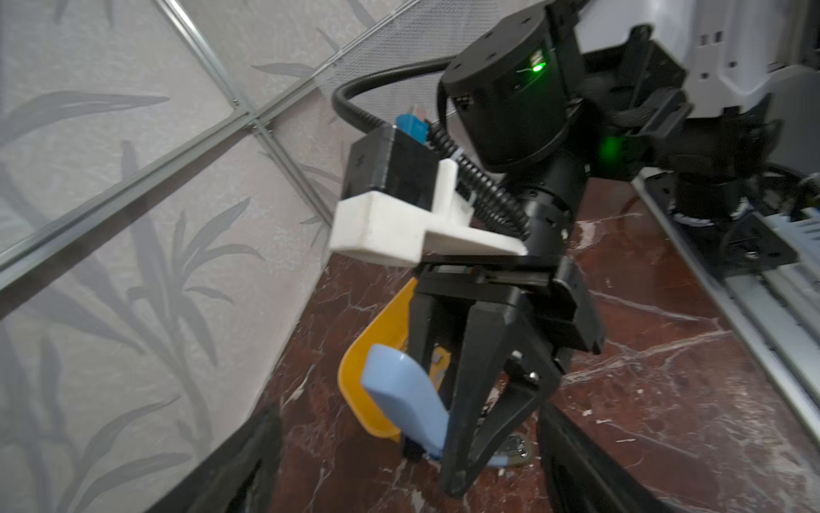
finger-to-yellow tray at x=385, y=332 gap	384 millimetres.
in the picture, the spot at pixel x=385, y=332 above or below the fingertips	Above.
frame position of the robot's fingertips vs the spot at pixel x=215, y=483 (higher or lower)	Higher.
